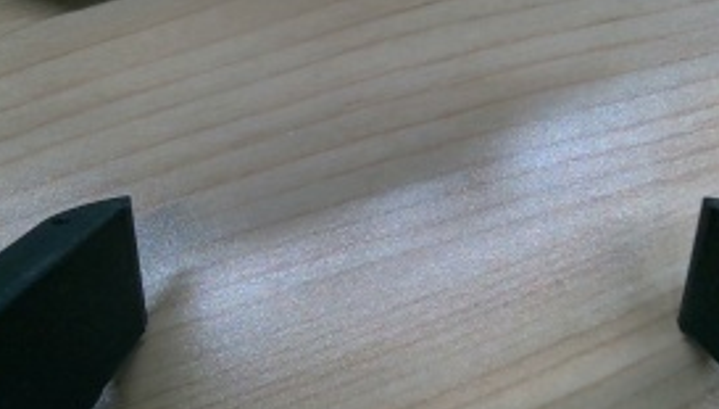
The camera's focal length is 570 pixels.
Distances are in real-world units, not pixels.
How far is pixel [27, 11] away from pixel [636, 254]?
11.7cm.
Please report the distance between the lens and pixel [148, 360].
7.8cm.
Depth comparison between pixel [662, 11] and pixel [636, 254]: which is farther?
Pixel [662, 11].
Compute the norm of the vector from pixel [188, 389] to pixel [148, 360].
0.7cm.
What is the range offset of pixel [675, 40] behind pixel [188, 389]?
2.8cm.
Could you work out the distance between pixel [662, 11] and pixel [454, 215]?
6.1cm.
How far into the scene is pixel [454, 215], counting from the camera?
8.9cm.
